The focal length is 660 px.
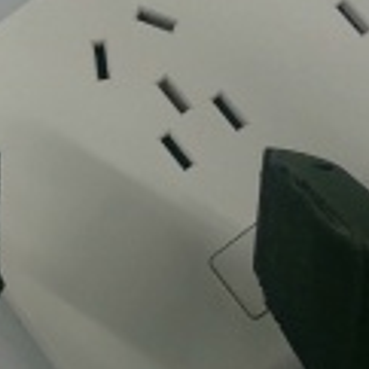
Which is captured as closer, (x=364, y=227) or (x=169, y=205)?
(x=364, y=227)

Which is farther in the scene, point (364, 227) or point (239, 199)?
point (239, 199)

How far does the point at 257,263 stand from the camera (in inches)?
4.71

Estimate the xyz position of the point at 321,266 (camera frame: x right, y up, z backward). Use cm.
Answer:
(1.6, -1.0, -8.4)

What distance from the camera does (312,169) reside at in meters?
0.095

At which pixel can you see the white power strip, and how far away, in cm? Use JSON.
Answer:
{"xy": [339, 25], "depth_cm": 13.3}

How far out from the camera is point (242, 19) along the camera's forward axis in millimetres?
131

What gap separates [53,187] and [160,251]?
23 millimetres

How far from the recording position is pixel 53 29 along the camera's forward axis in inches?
5.01

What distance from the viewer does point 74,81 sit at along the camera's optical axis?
0.126 meters

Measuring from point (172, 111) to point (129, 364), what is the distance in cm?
4.7

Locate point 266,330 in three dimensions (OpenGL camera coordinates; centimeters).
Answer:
(1.4, -2.6, -12.3)

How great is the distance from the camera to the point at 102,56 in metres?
0.128

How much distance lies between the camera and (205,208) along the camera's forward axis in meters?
0.125

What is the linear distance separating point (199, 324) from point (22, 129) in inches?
1.93

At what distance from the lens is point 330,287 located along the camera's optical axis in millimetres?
82

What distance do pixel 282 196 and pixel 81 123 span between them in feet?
0.155
